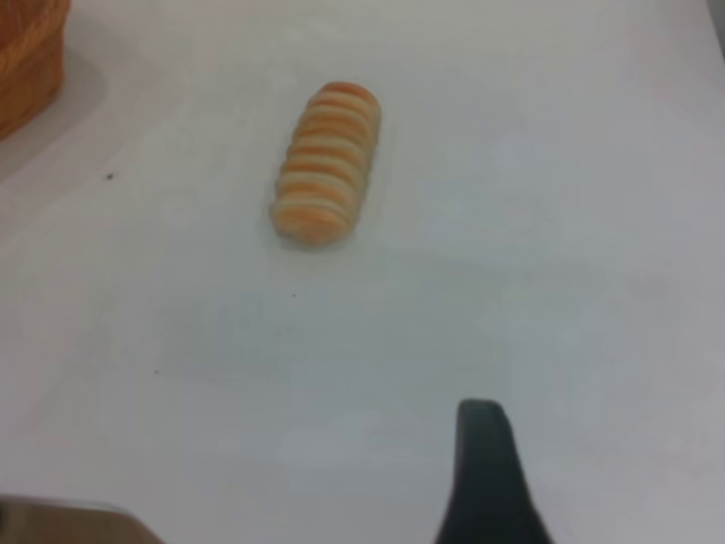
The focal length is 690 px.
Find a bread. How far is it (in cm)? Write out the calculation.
Position in the image: (326, 161)
Edge pixels: (303, 244), (353, 83)
Span in pixels = √((353 − 303)² + (244 − 83)²) = 169 px
Real span ≈ 13.2 cm
Distance = focal length × real span ÷ span in pixels = 690 × 13.2 ÷ 169 = 53.9 cm
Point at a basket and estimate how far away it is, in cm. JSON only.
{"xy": [28, 57], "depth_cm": 47.8}
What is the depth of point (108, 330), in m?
0.467
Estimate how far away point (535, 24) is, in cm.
63.3
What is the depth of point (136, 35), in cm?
61.1
